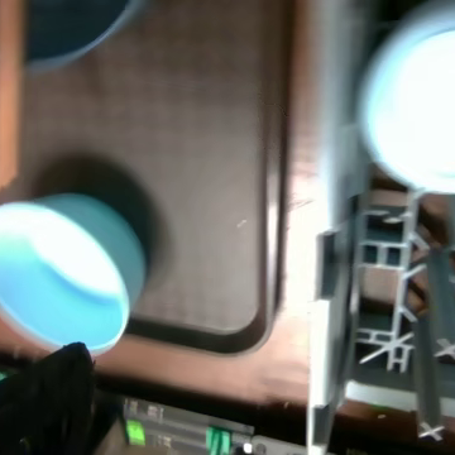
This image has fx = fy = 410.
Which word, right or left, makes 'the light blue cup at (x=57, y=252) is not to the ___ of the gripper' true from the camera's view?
right
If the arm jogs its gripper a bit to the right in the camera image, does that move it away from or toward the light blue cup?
away from
